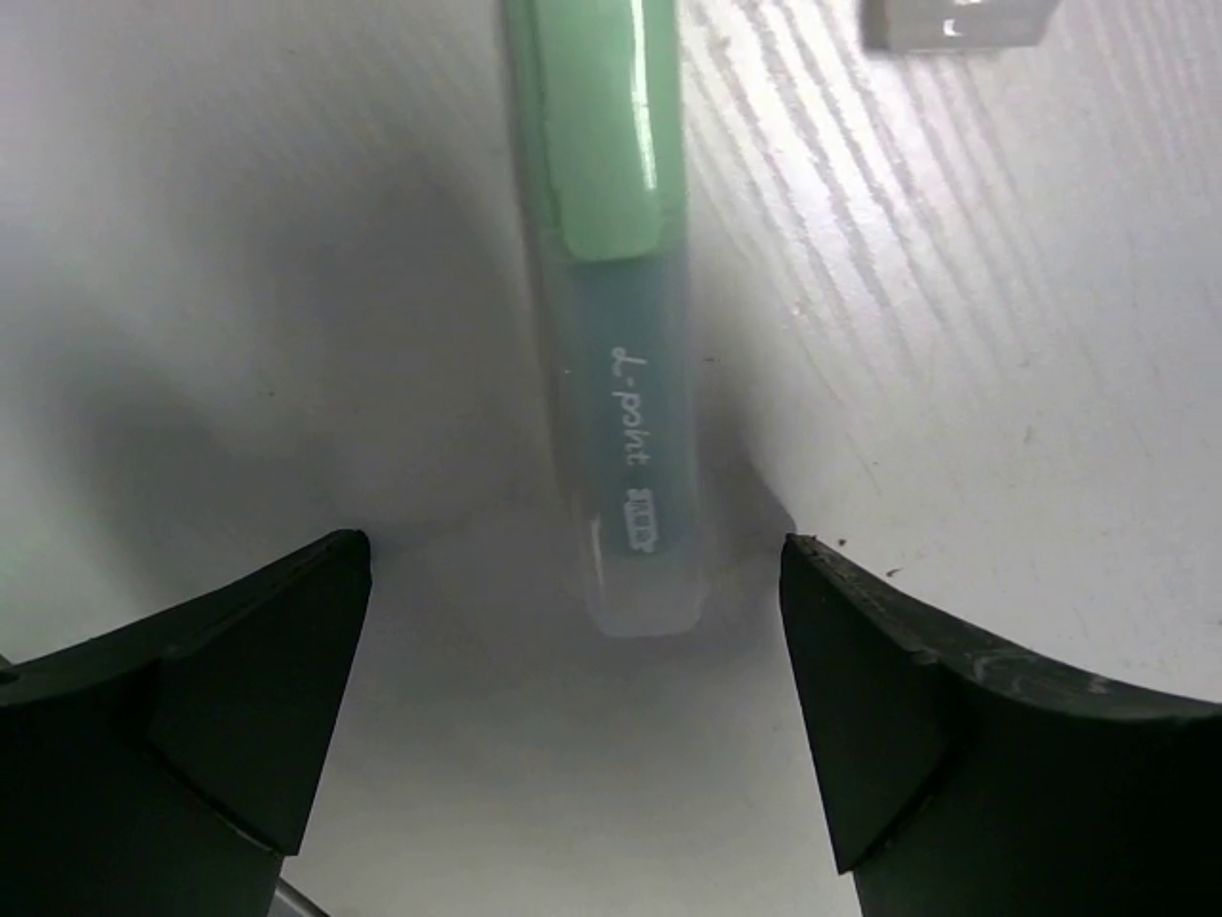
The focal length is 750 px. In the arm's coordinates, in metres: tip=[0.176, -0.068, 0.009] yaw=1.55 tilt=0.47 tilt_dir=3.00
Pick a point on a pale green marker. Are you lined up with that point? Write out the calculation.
Pale green marker: pixel (596, 62)
Going straight down, the gripper lands at: (569, 550)
Gap right in the picture ≈ 0.004 m
Gap up in the picture ≈ 0.085 m
Picture right, in the arm's axes = (cos(yaw), sin(yaw)) = (cos(1.55), sin(1.55)) = (0.021, 1.000)
Picture up, in the arm's axes = (-sin(yaw), cos(yaw)) = (-1.000, 0.021)
Move = gap right * picture right + gap up * picture up = 0.004 * (0.021, 1.000) + 0.085 * (-1.000, 0.021) = (-0.085, 0.006) m
Goal = tip + move = (0.176, -0.068) + (-0.085, 0.006) = (0.091, -0.062) m
Distance to move = sqrt((-0.085)^2 + 0.006^2) = 0.085 m
Lined up (within 0.02 m)? 0.085 >= 0.02, so no
